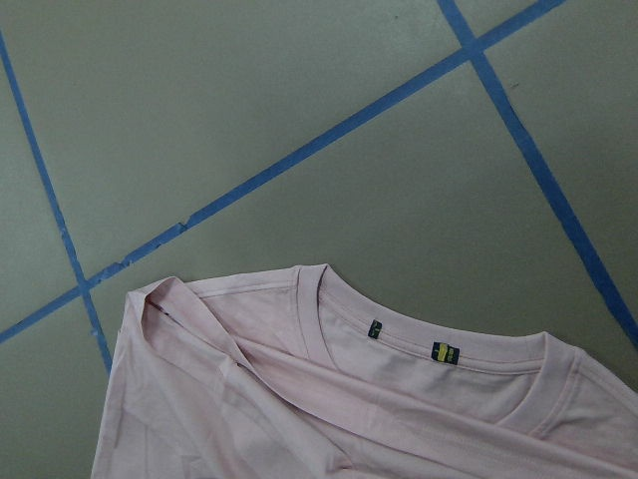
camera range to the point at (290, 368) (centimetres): 35.4
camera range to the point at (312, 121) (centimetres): 35.7
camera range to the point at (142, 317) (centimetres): 39.8
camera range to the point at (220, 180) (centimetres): 38.5
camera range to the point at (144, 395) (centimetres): 40.1
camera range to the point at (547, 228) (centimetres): 29.5
